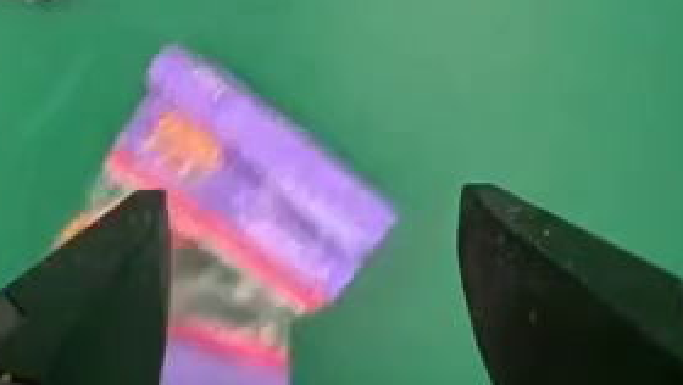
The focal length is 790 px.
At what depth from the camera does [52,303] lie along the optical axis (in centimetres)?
7.0

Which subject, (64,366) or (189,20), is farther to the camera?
(189,20)

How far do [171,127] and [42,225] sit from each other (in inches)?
1.80

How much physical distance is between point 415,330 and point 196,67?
0.090 metres

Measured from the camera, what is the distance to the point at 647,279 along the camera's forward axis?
0.083m

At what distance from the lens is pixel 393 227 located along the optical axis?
0.703ft

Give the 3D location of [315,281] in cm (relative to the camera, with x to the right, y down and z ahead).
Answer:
(-0.7, 2.1, 20.0)

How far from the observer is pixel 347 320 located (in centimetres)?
21.6

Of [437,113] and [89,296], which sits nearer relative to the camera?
[89,296]

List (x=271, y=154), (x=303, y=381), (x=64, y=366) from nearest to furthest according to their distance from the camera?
(x=64, y=366) < (x=271, y=154) < (x=303, y=381)

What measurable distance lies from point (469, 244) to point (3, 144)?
0.141 meters

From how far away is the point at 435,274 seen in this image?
0.713ft

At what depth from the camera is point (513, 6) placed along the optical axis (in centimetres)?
21.2

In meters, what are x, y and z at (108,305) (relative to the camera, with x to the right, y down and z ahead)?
(-0.021, 0.010, 0.072)

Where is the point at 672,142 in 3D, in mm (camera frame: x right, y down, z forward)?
(85, -14, 221)

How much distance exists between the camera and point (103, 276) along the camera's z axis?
7.5 centimetres

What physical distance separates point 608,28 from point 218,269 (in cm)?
11.9

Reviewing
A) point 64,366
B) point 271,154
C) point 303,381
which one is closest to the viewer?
point 64,366

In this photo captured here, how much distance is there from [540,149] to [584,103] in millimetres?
17

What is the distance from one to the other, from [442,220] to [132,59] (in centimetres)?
9.1

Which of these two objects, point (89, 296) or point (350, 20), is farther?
point (350, 20)

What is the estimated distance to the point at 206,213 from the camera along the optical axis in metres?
0.194

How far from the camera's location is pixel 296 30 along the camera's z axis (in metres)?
0.206
